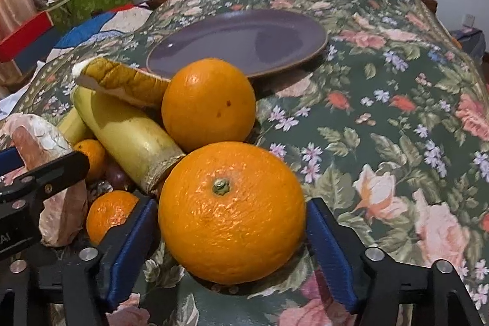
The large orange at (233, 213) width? 0.06m wide.
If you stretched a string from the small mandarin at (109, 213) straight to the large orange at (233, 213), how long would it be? The distance is about 0.07m.
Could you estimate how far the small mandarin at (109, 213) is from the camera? 0.12m from the camera.
